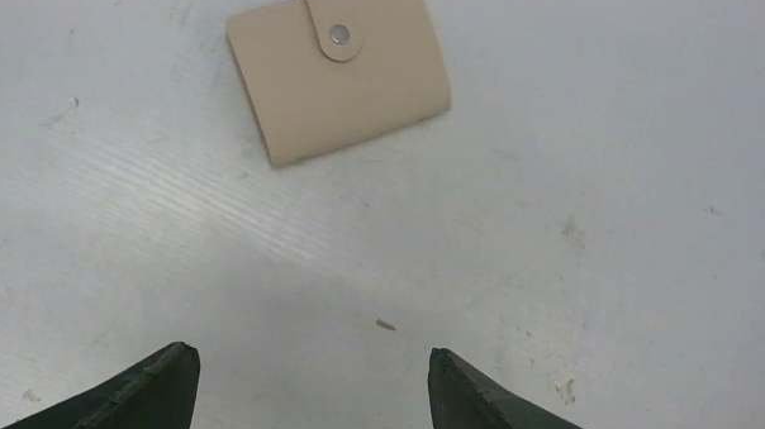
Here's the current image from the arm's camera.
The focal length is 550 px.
<question>Is 3.2 inches more than the distance from the fingertips to the card holder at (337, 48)? Reply YES or NO.</question>
<answer>NO</answer>
